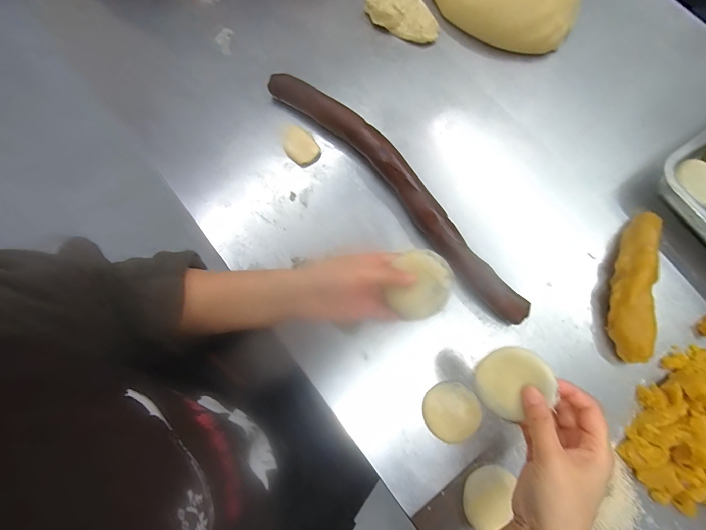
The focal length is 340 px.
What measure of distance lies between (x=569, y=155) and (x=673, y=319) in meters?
0.249

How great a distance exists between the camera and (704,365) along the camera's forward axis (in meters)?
0.391

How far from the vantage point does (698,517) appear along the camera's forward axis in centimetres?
36.4

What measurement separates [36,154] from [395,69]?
5.132ft

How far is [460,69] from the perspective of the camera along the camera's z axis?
0.507 meters

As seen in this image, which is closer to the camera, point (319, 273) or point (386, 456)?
point (319, 273)

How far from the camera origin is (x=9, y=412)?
0.570 feet

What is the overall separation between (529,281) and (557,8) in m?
0.383

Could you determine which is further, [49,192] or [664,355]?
[49,192]

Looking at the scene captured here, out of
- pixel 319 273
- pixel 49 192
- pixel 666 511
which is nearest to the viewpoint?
pixel 319 273

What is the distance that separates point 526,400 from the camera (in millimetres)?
288

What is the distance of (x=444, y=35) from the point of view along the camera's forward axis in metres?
0.519

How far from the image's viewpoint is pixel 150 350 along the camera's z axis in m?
0.298

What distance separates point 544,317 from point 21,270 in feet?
1.674

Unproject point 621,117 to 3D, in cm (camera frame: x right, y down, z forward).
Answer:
(38.2, -21.0, 48.3)

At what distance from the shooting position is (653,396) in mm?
383

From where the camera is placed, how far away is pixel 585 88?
49.8 centimetres

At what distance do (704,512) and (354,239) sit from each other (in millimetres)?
486

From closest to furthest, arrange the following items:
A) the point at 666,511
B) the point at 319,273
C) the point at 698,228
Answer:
the point at 319,273, the point at 666,511, the point at 698,228

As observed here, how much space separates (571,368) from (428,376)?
0.558 feet

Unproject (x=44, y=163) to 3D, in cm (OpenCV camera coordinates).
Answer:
(-123.1, -40.6, 135.5)

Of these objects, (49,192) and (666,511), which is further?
(49,192)

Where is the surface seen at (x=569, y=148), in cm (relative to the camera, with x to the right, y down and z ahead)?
(30.6, -16.5, 48.2)
